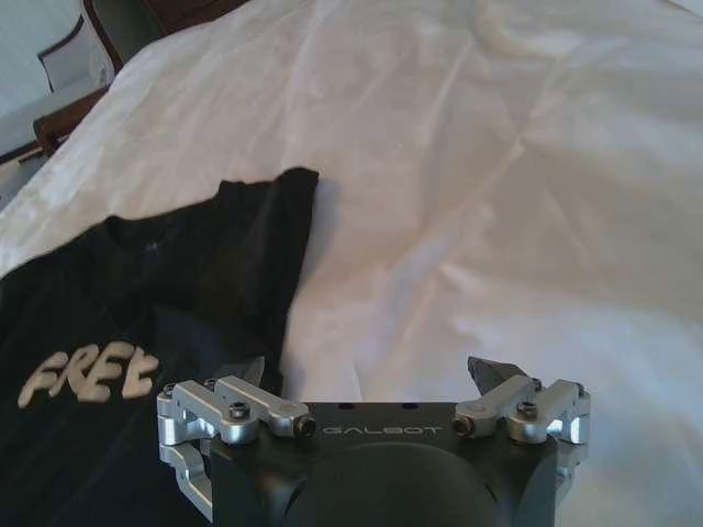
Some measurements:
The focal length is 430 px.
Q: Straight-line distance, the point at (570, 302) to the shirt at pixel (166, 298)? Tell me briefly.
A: Best guess: 13.4 in.
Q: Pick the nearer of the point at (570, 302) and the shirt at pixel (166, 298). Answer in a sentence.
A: The point at (570, 302) is nearer the lens.
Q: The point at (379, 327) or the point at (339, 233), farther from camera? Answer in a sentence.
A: The point at (339, 233) is deeper.
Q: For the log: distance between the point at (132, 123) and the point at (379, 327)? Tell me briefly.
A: Just about 29.9 in.
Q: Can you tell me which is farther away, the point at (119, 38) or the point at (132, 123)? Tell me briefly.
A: Looks like the point at (119, 38).
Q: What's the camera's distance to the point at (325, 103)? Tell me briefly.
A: 21.4 in, roughly.
